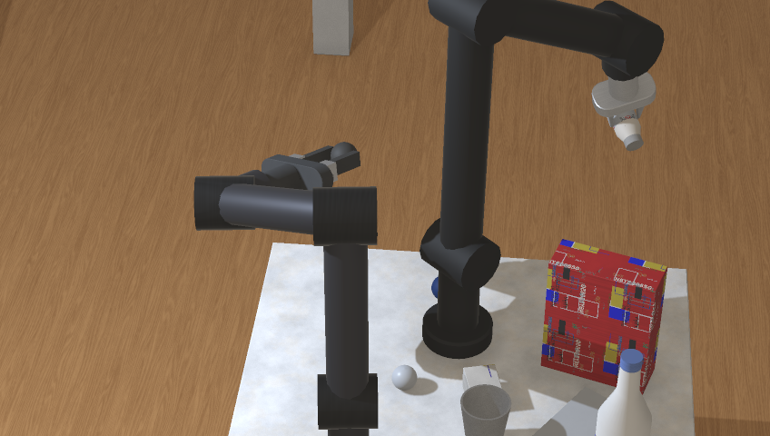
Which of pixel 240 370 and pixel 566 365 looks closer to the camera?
pixel 566 365

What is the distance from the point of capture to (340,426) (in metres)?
2.61

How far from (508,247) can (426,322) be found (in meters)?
1.30

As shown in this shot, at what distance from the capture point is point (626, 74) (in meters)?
2.81

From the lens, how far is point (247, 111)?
4.63 metres

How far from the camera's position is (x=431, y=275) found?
3.08 meters

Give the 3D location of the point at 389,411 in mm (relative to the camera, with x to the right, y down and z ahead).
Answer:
(8, 300, 2823)

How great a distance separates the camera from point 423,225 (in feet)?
14.01

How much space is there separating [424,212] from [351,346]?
1.78 metres

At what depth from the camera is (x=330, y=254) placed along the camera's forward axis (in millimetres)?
2481

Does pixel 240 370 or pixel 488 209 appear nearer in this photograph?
pixel 240 370

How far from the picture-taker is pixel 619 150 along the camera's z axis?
450.4 cm

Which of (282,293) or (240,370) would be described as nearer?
(282,293)

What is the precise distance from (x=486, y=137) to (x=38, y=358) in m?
1.57

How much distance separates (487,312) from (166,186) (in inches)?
63.24

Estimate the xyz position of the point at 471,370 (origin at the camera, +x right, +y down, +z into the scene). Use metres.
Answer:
(0.135, 0.236, 2.839)

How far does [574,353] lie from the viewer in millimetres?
2860
